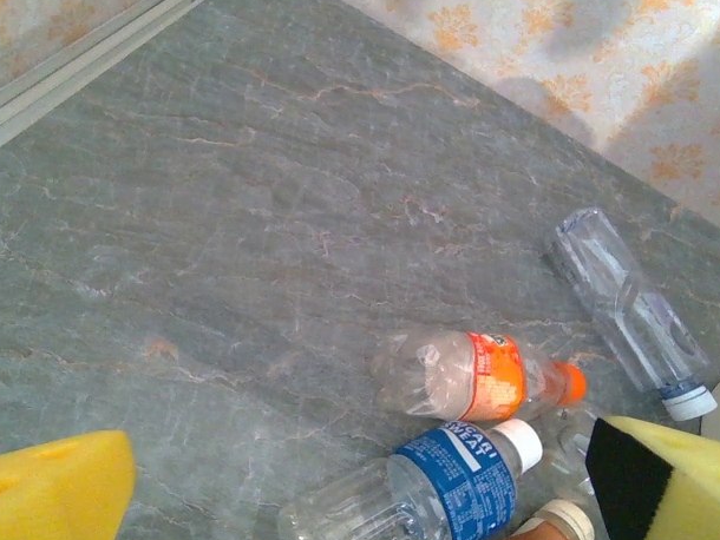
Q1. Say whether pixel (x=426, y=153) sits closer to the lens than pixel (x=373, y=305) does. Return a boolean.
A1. false

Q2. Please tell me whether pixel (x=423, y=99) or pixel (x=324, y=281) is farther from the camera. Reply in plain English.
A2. Pixel (x=423, y=99) is further away.

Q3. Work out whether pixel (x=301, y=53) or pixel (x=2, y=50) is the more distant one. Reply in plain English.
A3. Pixel (x=301, y=53) is deeper.

